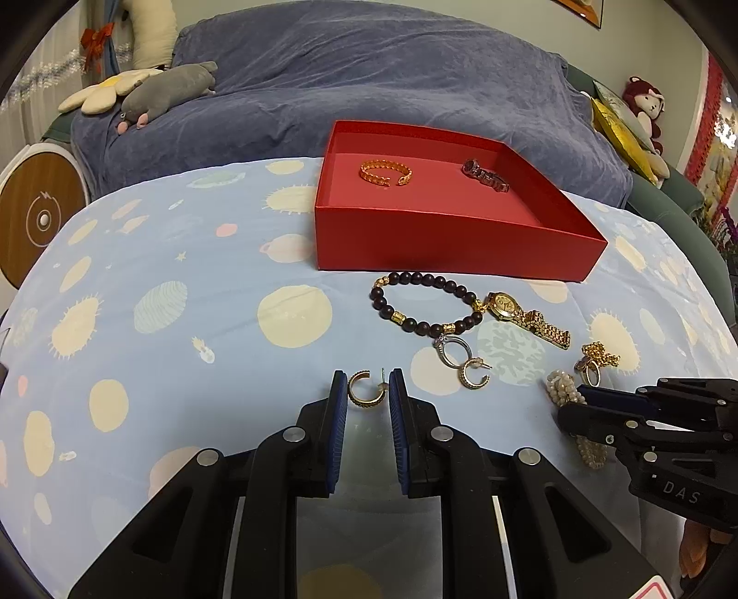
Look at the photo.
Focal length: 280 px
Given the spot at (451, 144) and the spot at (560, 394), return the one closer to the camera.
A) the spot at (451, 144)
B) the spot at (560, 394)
B)
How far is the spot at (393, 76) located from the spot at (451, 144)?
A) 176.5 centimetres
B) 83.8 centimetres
B)
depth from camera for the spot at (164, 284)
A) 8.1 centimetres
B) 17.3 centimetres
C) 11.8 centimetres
B)
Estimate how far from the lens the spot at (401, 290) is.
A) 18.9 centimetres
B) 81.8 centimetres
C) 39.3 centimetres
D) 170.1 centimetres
A)
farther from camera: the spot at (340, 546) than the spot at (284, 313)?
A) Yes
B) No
B)
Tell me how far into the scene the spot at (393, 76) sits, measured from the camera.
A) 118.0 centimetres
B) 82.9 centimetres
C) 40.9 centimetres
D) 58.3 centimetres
B)
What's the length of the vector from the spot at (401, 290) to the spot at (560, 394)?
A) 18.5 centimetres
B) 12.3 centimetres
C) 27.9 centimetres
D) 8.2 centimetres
B)
